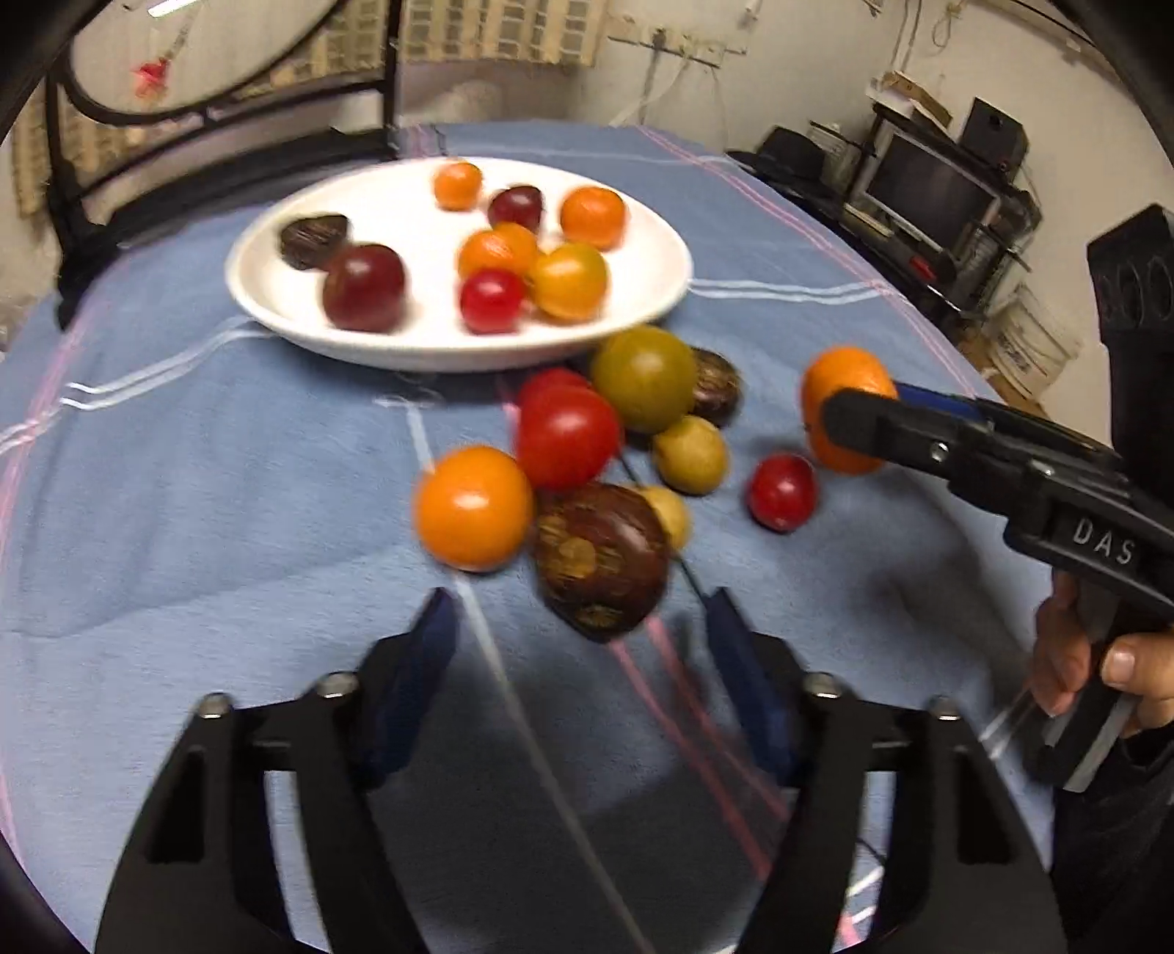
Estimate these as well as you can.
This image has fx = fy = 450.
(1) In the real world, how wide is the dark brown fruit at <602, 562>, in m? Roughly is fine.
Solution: 0.04
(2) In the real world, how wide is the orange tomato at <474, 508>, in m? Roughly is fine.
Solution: 0.03
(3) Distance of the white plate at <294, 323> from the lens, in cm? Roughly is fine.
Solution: 13
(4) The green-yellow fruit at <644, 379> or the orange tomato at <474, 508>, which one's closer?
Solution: orange tomato
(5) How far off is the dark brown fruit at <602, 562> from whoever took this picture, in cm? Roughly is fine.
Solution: 12
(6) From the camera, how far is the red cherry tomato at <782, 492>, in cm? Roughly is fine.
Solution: 15
